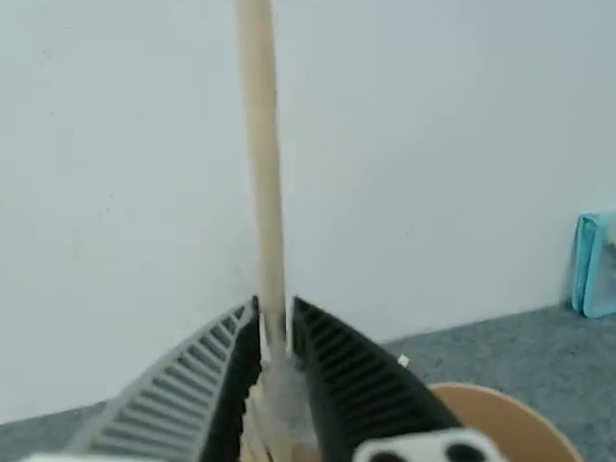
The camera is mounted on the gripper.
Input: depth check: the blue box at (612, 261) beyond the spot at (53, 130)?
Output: Yes
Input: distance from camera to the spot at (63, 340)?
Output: Approximately 40.3 centimeters
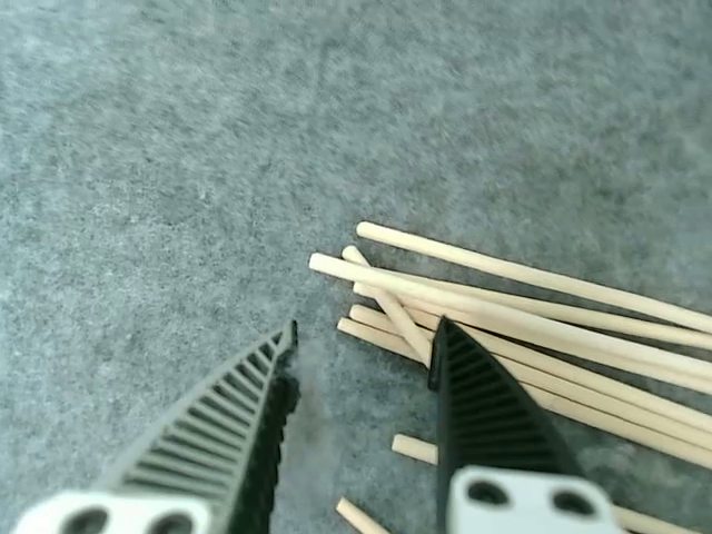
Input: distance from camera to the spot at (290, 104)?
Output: Approximately 16.6 centimeters
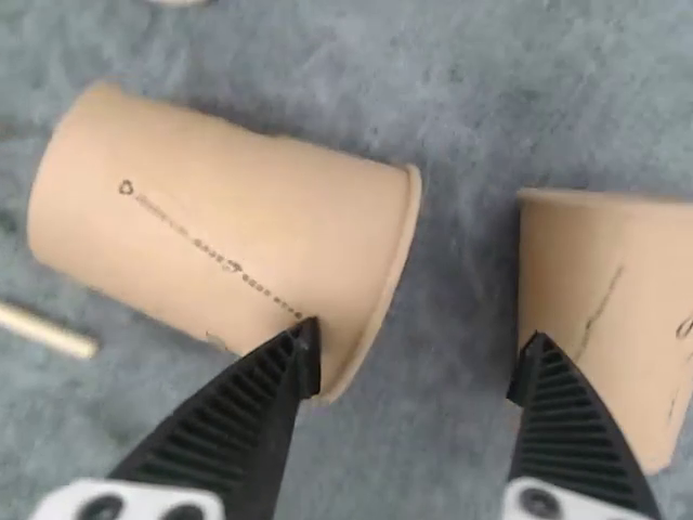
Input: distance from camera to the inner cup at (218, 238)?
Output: Approximately 12.5 centimeters
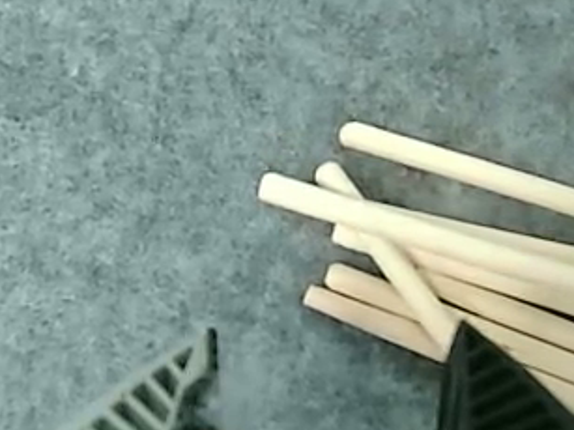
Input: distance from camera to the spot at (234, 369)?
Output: Approximately 15.5 centimeters
